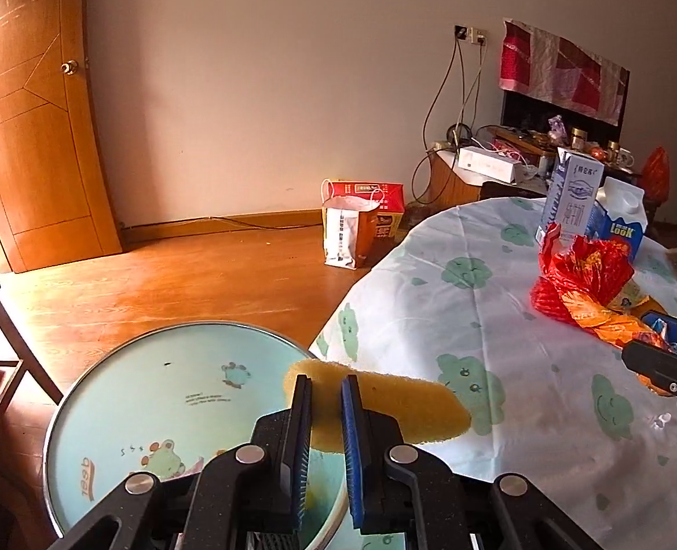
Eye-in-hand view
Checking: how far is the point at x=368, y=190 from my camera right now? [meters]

About 1.553 meters.

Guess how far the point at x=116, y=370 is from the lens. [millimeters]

Looks like 245 millimeters.

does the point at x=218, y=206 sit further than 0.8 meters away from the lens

yep

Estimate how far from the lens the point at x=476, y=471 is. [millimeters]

Approximately 168 millimeters.

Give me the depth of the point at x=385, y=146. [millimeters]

I'd estimate 1656 millimeters.

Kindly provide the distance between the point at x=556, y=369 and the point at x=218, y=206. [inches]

They're about 66.5 inches apart.

